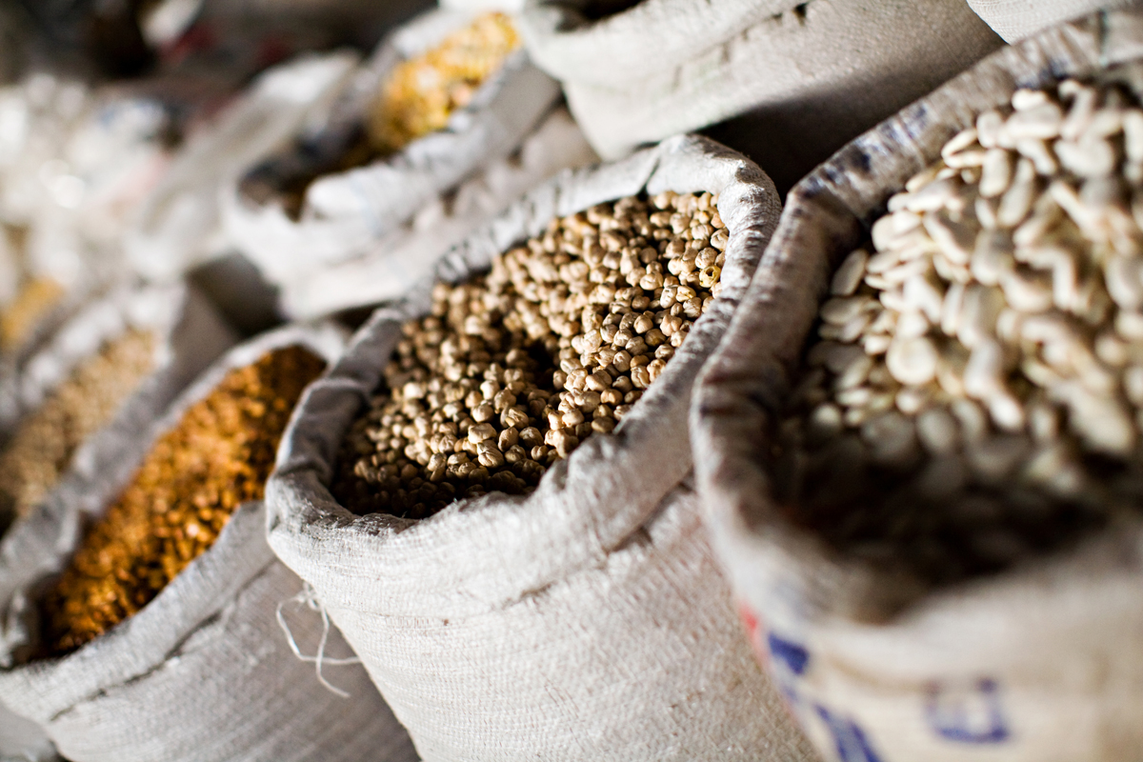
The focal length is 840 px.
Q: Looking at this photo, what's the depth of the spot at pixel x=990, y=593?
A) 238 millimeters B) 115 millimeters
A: A
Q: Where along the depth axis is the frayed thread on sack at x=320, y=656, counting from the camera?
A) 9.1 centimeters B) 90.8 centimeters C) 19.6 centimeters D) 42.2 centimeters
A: D
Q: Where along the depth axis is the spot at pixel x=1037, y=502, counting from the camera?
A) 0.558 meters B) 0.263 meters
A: B
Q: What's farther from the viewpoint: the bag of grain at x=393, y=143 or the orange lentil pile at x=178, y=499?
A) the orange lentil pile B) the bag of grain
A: B
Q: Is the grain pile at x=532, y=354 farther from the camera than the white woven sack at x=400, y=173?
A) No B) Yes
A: A
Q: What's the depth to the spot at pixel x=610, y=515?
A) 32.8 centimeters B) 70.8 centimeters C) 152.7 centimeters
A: A
